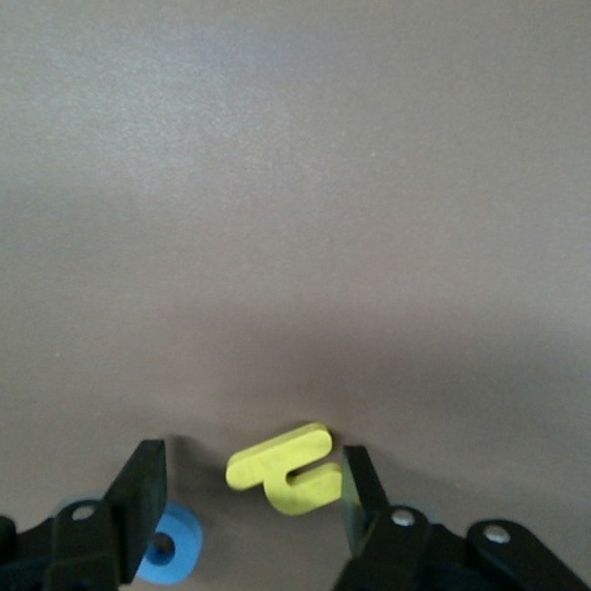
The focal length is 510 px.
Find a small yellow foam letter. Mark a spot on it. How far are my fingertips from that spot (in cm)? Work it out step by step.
Where the fingertips would meet: at (256, 469), depth ≈ 16.4 cm
Small yellow foam letter: at (267, 465), depth ≈ 15.5 cm
Ahead = object depth − fingertip depth = 15.5 − 16.4 = -0.9 cm
Right of the fingertips ≈ 0.4 cm
Down from the fingertips ≈ -0.4 cm
Straight-line distance = √(ahead² + right² + down²) = √((-0.9)² + 0.4² + (-0.4)²) = 1.1 cm
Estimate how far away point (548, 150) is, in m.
0.148
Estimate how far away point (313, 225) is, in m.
0.155
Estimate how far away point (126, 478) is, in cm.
13.2
